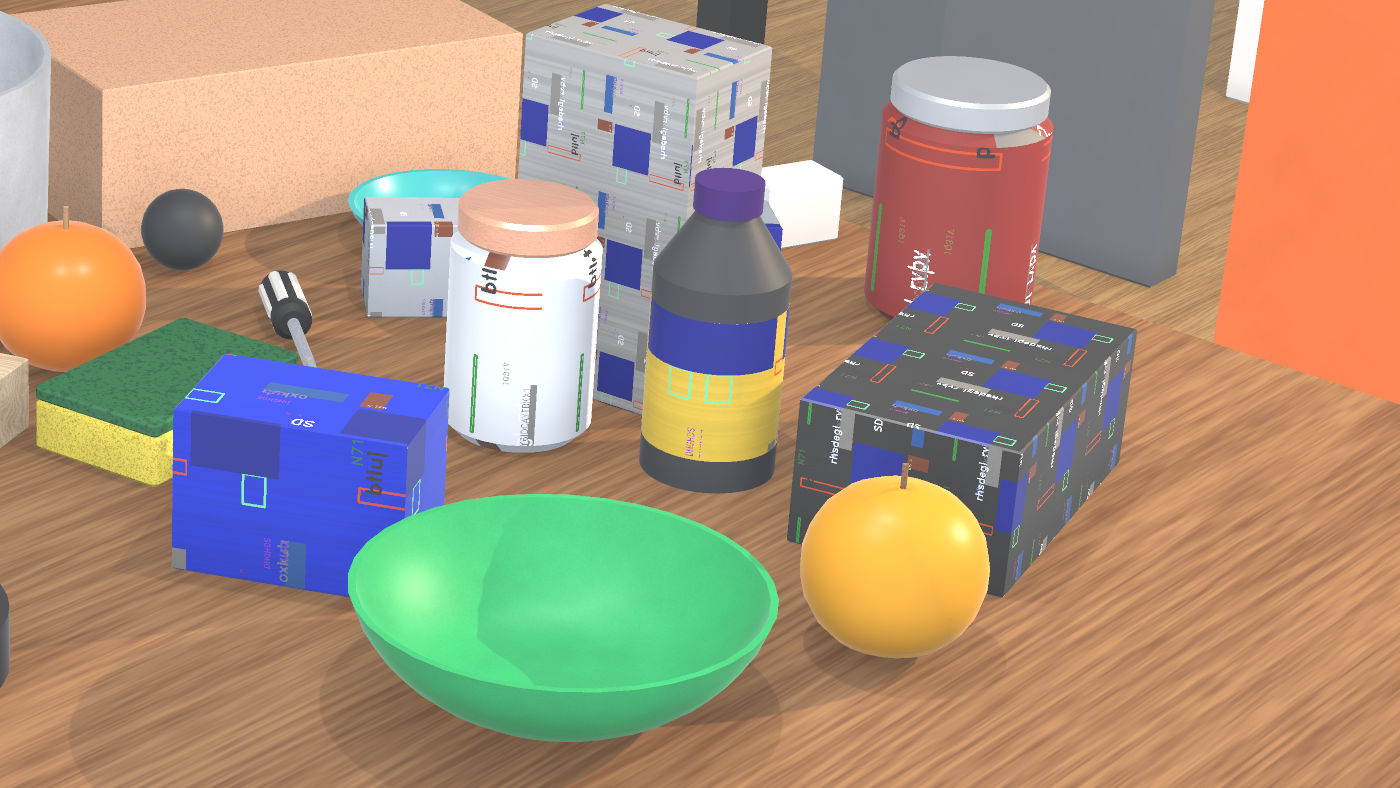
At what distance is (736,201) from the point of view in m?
1.371

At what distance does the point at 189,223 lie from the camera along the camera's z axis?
1.574 meters

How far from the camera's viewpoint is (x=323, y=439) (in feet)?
4.164

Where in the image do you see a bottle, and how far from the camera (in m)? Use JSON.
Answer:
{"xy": [716, 343], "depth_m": 1.380}

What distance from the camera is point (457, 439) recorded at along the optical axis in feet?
4.724

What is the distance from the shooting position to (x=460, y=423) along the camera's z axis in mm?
1431

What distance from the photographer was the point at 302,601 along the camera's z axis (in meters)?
1.289

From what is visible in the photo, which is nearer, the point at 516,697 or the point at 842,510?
the point at 516,697

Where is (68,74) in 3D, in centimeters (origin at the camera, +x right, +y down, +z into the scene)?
(-31.1, -15.7, 160.3)

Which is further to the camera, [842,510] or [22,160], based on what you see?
[22,160]

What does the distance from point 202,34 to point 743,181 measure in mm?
405

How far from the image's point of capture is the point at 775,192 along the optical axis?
166.7 cm

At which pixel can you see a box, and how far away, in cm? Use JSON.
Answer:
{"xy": [299, 469], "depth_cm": 127.6}

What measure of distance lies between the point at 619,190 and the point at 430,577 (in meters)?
0.253

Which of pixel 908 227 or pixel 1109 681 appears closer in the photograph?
pixel 1109 681

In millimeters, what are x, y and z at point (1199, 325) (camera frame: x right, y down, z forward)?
(535, -73, 3488)

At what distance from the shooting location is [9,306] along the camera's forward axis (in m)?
1.442

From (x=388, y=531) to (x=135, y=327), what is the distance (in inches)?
10.53

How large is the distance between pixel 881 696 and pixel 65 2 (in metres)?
0.927
